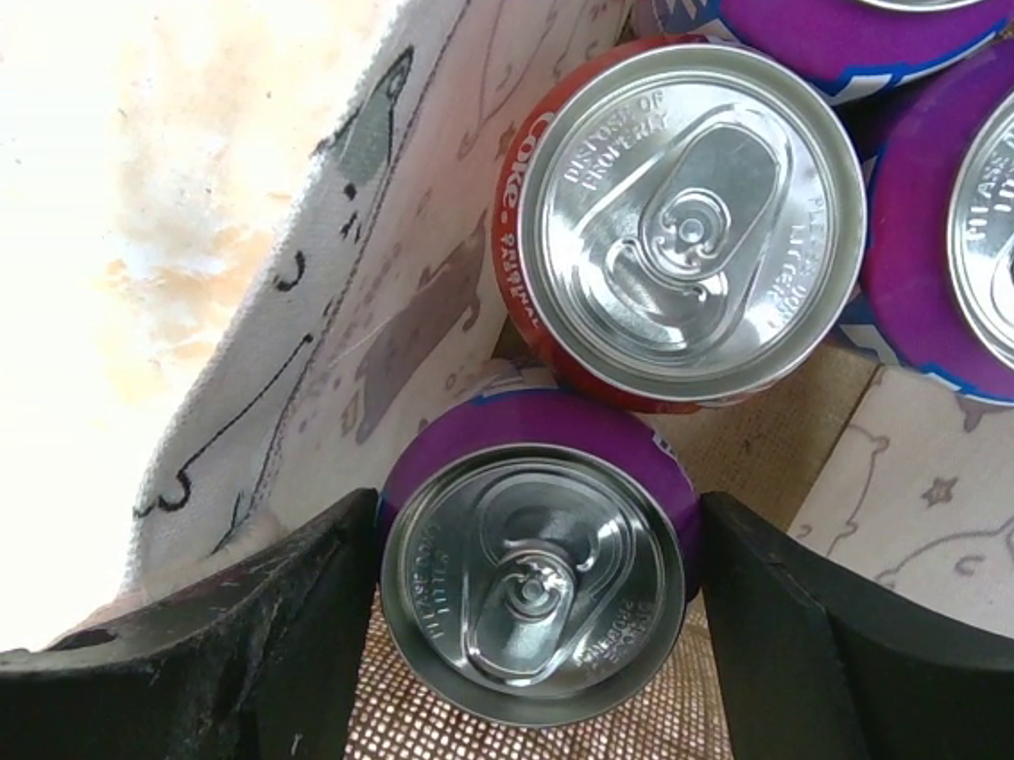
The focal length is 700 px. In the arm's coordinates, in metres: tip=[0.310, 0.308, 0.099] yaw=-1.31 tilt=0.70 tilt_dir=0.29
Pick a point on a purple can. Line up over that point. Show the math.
Purple can: pixel (540, 511)
Spot straight below the gripper: (544, 506)
Gap right in the picture ≈ 0.001 m
Gap up in the picture ≈ 0.010 m
Picture right, in the arm's axes = (cos(yaw), sin(yaw)) = (cos(-1.31), sin(-1.31)) = (0.258, -0.966)
Picture up, in the arm's axes = (-sin(yaw), cos(yaw)) = (0.966, 0.258)
Move = gap right * picture right + gap up * picture up = 0.001 * (0.258, -0.966) + 0.010 * (0.966, 0.258) = (0.010, 0.002) m
New position = tip + move = (0.310, 0.308) + (0.010, 0.002) = (0.320, 0.310) m
Length of the move = sqrt(0.010^2 + 0.002^2) = 0.010 m
Lined up before the move (within 0.02 m)? 0.010 < 0.02, so yes
